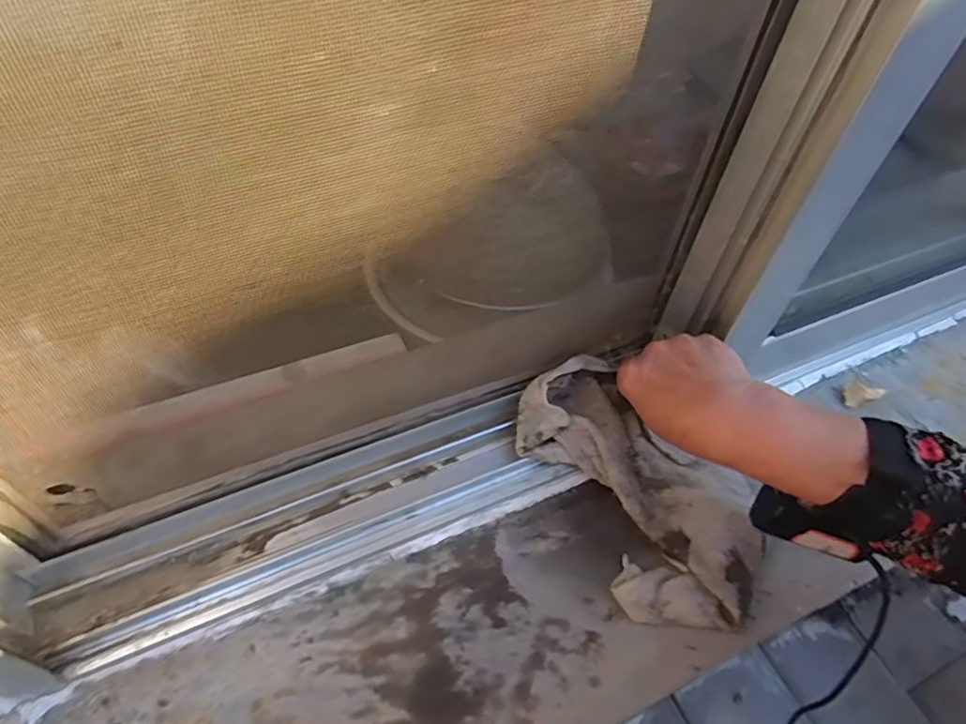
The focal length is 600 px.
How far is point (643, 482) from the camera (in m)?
0.430
